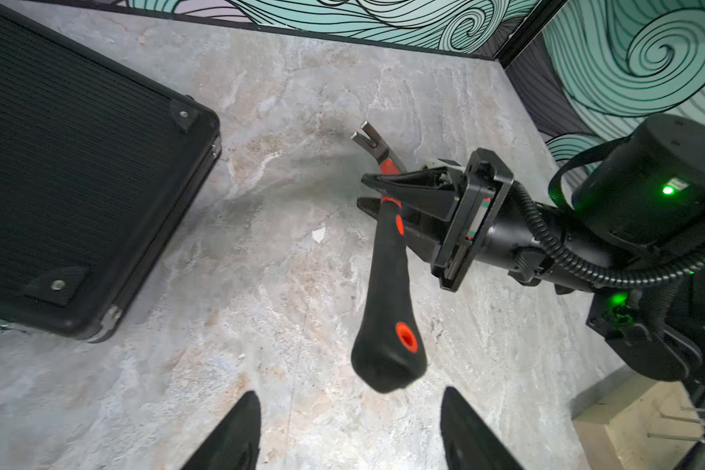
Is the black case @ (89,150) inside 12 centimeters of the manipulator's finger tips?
No
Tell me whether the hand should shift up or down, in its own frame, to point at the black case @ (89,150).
Up
